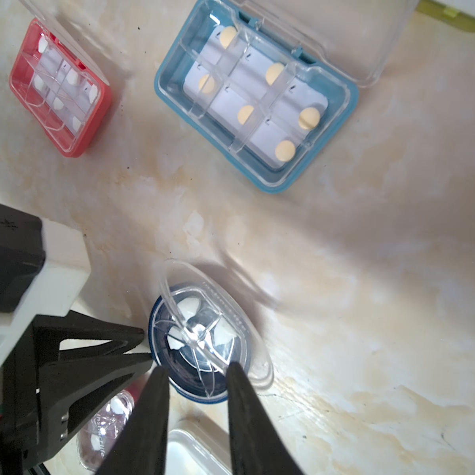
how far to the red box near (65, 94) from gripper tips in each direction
left by 120 millimetres, then up by 84 millimetres, then forward by 196 millimetres
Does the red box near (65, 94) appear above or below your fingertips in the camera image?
above
